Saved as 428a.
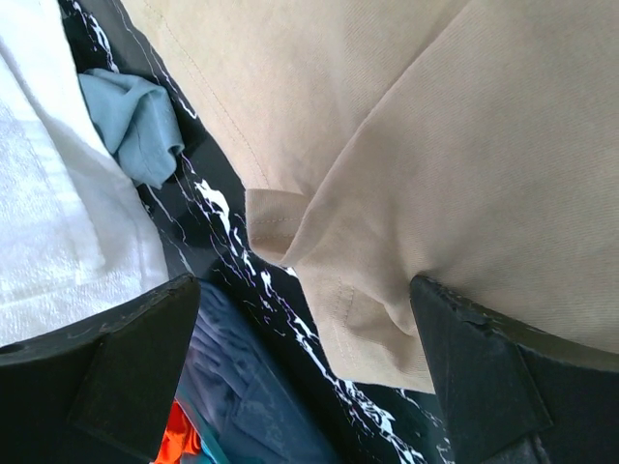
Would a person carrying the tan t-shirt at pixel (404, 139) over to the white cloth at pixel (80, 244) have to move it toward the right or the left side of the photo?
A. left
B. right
A. left

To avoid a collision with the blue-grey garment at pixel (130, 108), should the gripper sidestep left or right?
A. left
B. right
B. right

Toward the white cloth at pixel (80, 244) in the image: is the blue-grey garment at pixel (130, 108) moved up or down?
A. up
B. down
B. down

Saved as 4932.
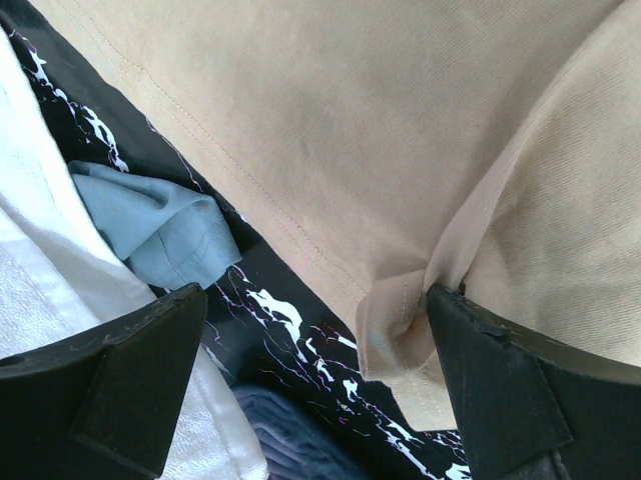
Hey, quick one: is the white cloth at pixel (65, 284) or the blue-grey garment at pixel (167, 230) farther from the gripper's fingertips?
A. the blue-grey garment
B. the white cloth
B. the white cloth

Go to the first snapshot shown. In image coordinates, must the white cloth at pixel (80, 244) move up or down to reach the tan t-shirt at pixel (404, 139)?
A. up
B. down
A. up

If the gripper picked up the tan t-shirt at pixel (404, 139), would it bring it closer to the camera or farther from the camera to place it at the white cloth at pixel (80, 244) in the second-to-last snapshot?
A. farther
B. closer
A. farther

